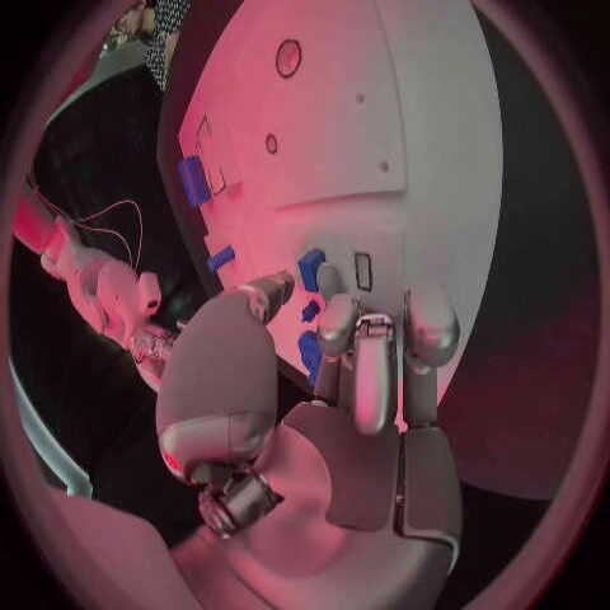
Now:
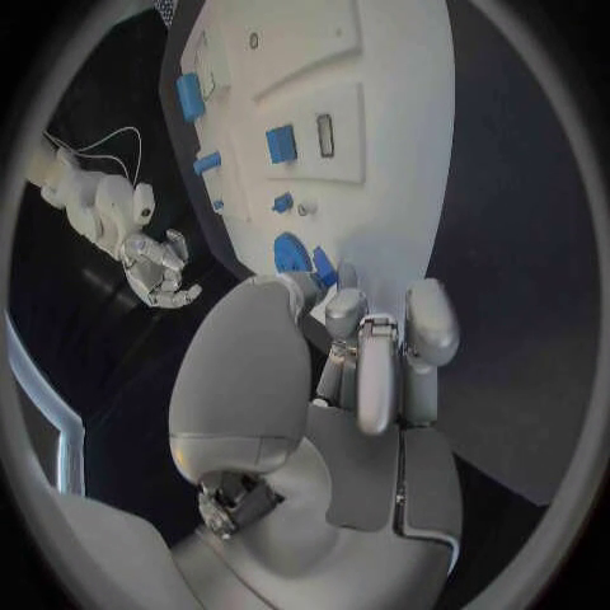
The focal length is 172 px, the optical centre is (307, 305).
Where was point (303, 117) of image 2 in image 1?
[336, 246]
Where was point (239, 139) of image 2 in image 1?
[257, 243]
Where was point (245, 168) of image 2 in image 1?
[265, 271]
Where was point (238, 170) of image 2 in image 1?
[256, 271]
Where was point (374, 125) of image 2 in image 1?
[414, 267]
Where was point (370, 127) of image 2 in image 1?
[410, 269]
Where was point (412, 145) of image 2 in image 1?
[448, 288]
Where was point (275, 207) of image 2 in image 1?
[305, 322]
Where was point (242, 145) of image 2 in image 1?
[260, 249]
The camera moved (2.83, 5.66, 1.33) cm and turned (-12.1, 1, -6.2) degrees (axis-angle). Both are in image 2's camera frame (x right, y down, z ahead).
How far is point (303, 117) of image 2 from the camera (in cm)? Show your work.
Match in image 1: (336, 246)
Lens distortion: too large to triangulate
Estimated depth ~ 10.2 cm
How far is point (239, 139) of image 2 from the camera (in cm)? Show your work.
Match in image 1: (257, 243)
Lens distortion: too large to triangulate
Estimated depth ~ 16.0 cm
